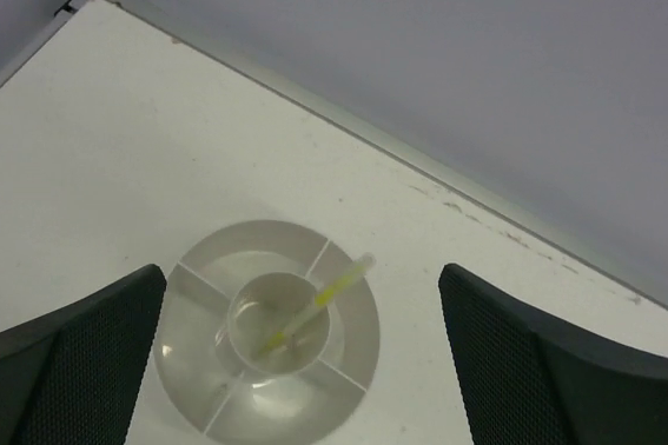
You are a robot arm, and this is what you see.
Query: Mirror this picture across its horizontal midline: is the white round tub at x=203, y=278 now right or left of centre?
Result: Left
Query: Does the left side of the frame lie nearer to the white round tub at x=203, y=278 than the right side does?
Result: Yes
